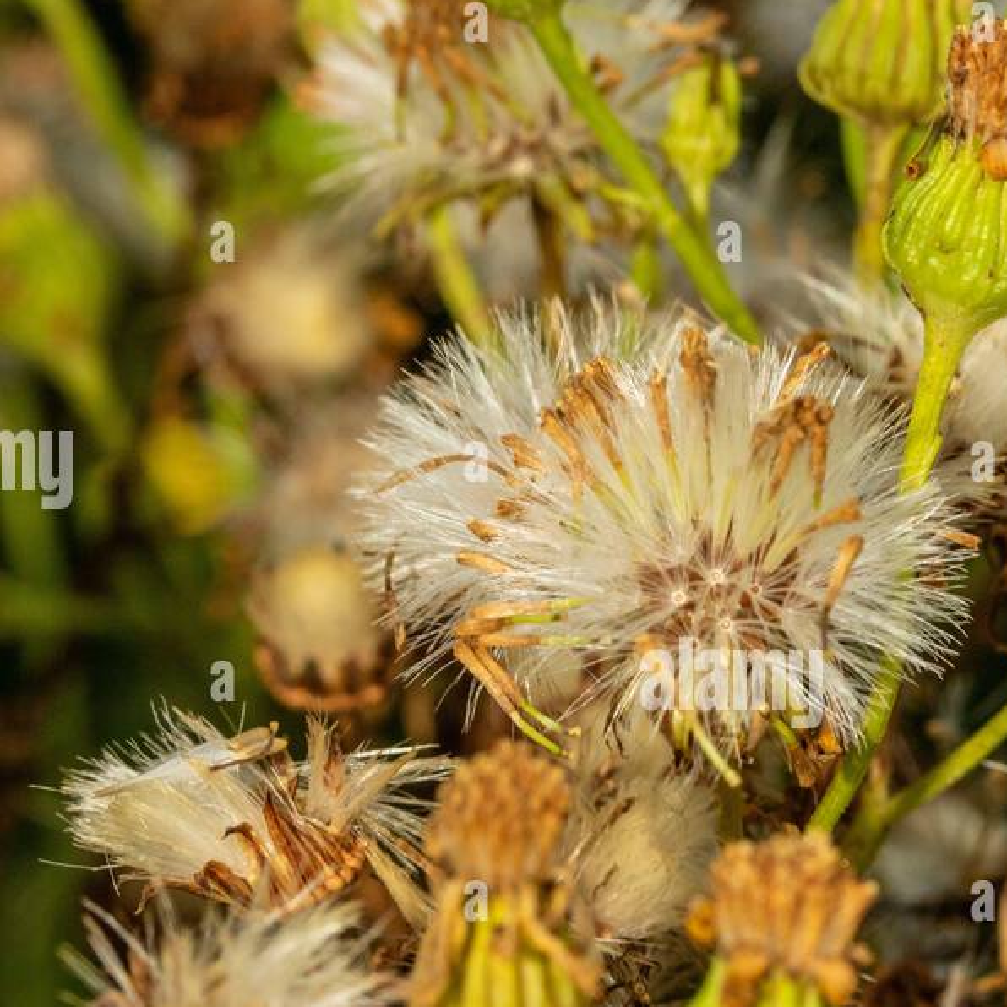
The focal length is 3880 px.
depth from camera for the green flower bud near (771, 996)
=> Approximately 10.7 centimeters.
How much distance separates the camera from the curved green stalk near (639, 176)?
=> Approximately 12.4 centimeters.
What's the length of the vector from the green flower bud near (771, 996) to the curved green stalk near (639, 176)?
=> The distance is about 3.1 centimeters.
